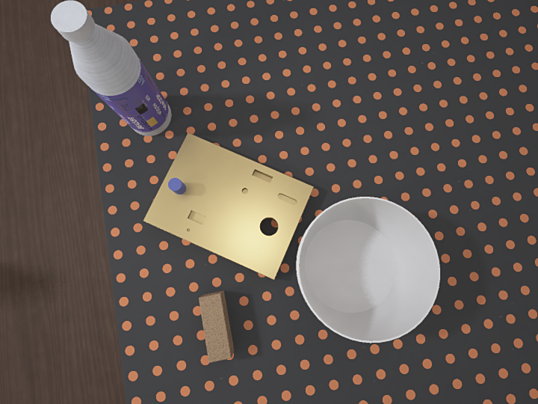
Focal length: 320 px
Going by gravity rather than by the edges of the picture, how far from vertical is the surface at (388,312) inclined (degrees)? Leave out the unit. 16
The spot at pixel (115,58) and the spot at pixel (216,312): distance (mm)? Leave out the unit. 291
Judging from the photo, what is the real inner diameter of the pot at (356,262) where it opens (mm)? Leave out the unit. 150
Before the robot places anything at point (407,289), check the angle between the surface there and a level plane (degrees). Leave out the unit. 75
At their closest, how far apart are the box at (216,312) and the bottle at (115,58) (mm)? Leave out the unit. 230
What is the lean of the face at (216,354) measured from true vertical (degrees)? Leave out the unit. 90
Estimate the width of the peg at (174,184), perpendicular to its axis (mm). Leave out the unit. 17
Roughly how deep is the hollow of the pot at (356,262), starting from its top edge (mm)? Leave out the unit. 78
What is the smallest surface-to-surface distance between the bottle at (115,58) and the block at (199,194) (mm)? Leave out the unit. 38
